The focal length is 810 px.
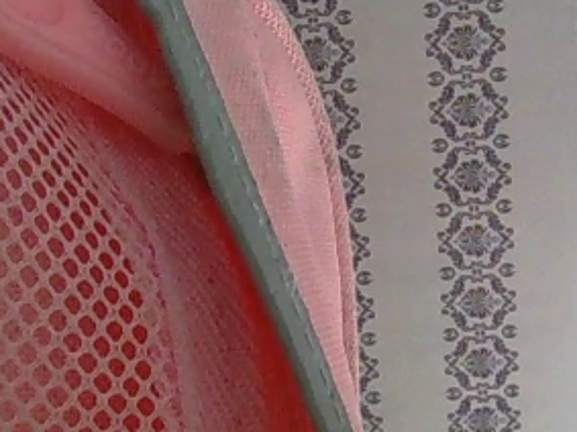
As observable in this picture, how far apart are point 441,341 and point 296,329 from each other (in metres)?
0.699

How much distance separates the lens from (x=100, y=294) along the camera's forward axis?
9.3 cm

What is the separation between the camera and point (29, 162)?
9.1cm

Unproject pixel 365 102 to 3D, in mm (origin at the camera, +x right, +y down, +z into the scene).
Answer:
(72, -102, 732)

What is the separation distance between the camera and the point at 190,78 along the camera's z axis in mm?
85

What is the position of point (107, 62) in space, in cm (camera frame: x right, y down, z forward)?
(-2.0, -1.7, 9.2)

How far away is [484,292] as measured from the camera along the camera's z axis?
2.425 feet

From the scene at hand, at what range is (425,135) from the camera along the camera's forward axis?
2.387ft

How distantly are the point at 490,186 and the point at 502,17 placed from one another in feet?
0.492

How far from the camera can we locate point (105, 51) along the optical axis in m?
0.092

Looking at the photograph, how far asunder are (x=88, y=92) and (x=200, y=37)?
0.050 feet

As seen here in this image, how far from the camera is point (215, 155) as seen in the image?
82mm

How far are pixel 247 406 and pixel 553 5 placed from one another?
0.675 m

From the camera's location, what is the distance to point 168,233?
0.315ft

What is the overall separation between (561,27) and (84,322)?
680mm

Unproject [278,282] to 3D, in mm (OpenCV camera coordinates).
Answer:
(-1, 7, 79)

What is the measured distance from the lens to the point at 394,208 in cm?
74.2
